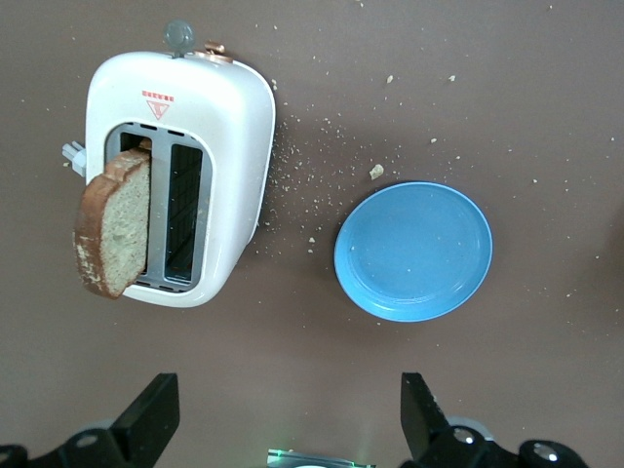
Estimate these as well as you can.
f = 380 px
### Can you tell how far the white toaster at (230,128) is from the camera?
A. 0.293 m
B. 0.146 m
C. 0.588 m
A

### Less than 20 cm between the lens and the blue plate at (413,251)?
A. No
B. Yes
A

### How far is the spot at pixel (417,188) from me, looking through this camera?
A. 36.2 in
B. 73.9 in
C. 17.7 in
C

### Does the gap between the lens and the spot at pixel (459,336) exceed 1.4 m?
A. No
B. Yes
A

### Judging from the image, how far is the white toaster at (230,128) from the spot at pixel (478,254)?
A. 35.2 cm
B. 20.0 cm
A

